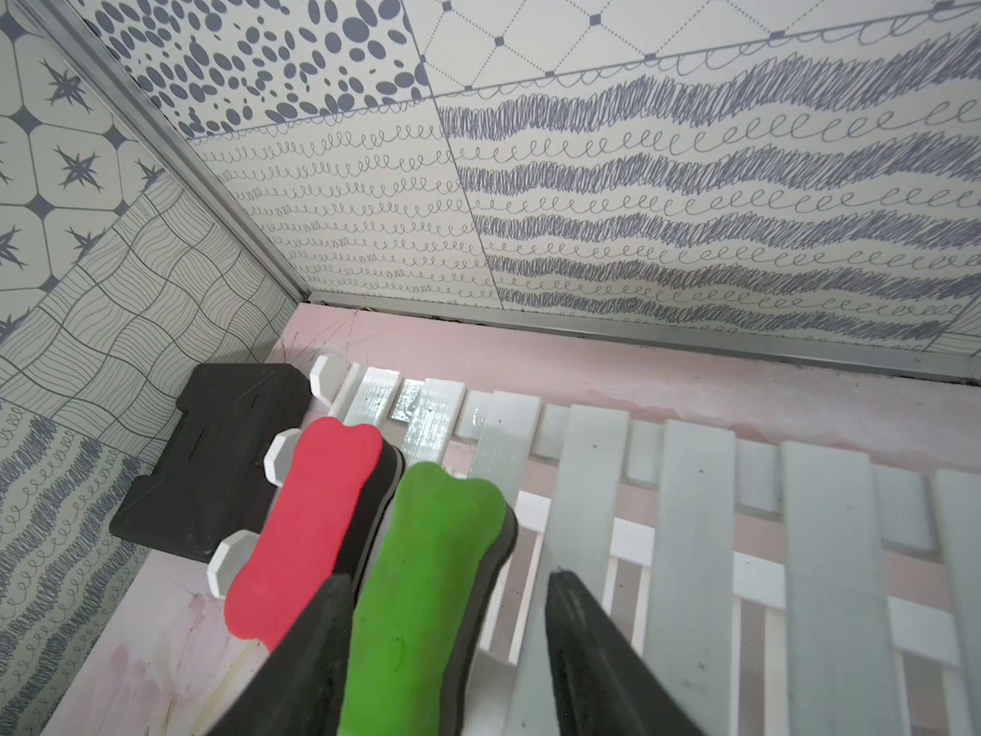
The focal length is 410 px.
(1) how far is the hand from the green bone-shaped whiteboard eraser near (435, 509) at the finger tips
Solution: Roughly 32 mm.
